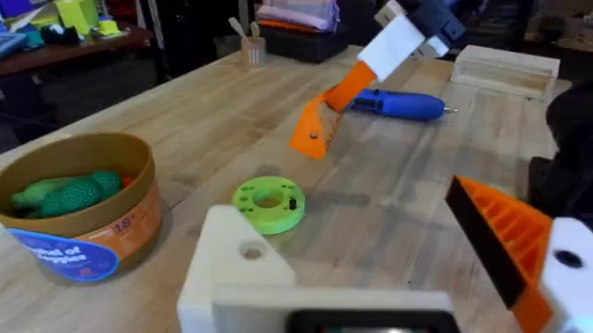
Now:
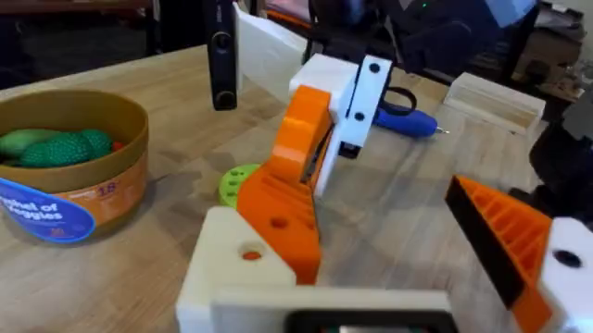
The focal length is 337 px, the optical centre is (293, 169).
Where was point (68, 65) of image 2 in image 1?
[87, 106]
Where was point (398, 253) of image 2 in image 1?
[418, 244]
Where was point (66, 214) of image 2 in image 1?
[89, 254]
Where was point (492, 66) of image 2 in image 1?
[501, 31]
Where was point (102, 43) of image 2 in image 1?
[115, 79]
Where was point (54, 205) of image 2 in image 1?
[76, 248]
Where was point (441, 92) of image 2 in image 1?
[446, 70]
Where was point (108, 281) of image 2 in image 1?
[138, 311]
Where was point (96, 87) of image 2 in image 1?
[108, 126]
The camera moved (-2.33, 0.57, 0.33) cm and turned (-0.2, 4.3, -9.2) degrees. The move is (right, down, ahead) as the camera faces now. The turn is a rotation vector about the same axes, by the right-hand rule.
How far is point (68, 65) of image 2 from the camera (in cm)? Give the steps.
In image 1: (87, 106)
Lens distortion: small
With the camera's turn undone = (87, 106) rotated by (0.2, -4.3, 9.2) degrees = (64, 66)
Shift in x = 64 - 68 = -4 px, too small to triangulate
Depth by eye: about 224.6 cm
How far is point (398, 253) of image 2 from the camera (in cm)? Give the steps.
In image 1: (418, 244)
Lens distortion: small
With the camera's turn undone = (418, 244) rotated by (0.2, -4.3, 9.2) degrees = (377, 258)
Shift in x = 377 - 398 = -21 px
Pixels from centre = 377 - 293 = 84 px
Depth = (focal length * move right - pixels from centre * move ahead) / shift = (337 * (-2.33) - 84 * 0.33) / (-21) = (-785.21 - 27.72) / (-21) = -812.93 / (-21) = 38.7 cm
